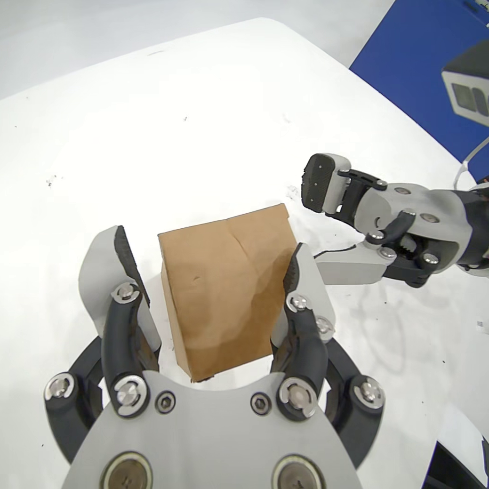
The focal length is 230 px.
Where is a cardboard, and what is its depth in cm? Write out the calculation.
Position in the image: (222, 272)
Endpoints: (216, 221), (251, 360)
Span in the image = √((251 − 216)² + (360 − 221)²) = 143 px
Actual span ≈ 8.0 cm
Distance from the camera = focal length × actual span / span in the image = 230 × 8.0 / 143 = 12.9 cm
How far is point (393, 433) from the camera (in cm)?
19.3
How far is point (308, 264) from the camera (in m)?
0.106
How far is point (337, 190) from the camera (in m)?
0.209
